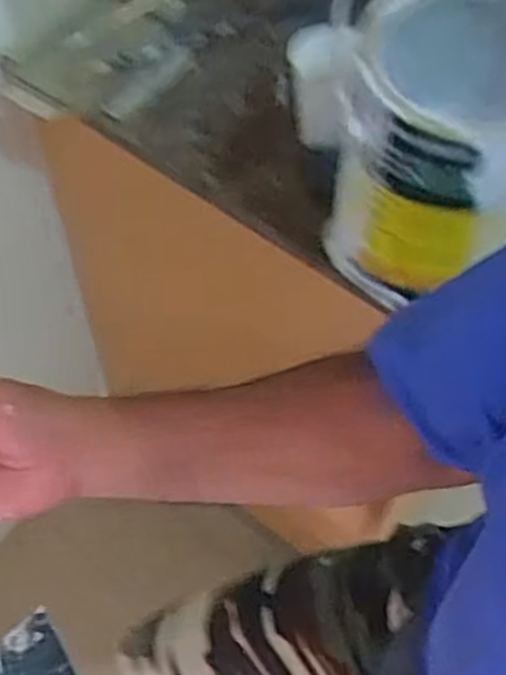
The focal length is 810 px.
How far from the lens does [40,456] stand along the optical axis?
0.412 meters

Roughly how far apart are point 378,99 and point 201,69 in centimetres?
38.1

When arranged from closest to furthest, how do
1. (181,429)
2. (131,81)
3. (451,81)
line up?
(181,429) → (451,81) → (131,81)

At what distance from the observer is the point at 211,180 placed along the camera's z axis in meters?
0.803

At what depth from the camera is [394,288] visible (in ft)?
2.261

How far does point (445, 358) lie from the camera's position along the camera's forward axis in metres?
0.441

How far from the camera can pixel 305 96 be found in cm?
81.5

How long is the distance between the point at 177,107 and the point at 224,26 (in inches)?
5.30

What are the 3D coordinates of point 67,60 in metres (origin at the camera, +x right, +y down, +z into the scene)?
(-0.195, -0.285, 0.858)

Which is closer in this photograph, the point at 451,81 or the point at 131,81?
the point at 451,81

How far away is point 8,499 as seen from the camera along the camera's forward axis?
1.386ft

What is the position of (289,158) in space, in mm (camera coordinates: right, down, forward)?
(33, -173, 822)

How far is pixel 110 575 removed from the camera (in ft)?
4.431

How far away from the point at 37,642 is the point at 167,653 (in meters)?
0.369

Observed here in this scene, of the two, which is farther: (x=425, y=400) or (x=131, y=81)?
(x=131, y=81)

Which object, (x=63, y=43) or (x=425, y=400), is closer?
(x=425, y=400)

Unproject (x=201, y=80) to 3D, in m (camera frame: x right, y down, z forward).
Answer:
(-0.057, -0.272, 0.894)

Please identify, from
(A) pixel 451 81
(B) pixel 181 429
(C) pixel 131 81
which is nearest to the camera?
(B) pixel 181 429

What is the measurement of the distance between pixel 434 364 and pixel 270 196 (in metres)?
0.393

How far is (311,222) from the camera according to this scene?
789 mm

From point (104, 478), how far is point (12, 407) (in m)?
0.062

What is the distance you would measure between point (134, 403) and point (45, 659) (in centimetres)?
15.2

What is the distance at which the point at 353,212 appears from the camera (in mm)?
685
